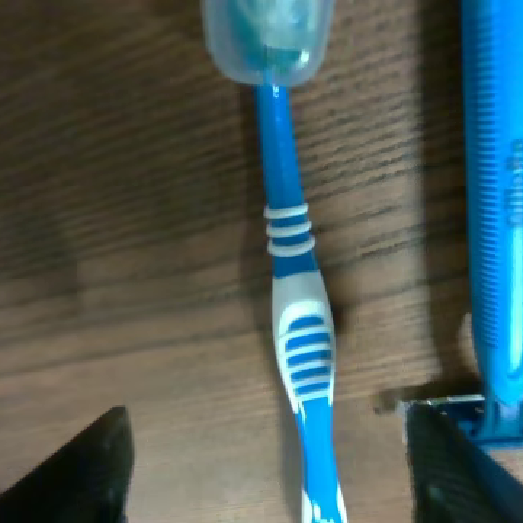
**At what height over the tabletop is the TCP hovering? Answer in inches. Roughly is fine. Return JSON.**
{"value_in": 1}

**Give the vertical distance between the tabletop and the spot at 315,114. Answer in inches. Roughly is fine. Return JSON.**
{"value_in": 0}

